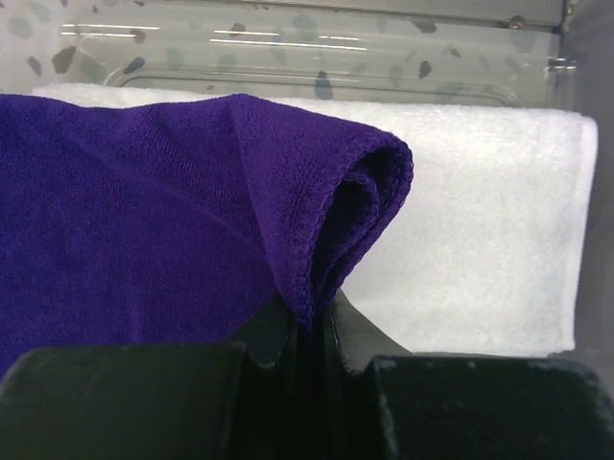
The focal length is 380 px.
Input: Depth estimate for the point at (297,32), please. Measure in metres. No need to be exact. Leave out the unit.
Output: 0.26
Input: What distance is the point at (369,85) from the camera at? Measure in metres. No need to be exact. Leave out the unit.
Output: 0.27
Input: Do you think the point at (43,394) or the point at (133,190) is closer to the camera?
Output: point at (43,394)
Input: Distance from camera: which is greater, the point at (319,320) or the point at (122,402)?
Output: point at (319,320)
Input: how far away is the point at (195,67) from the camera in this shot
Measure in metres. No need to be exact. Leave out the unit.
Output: 0.26
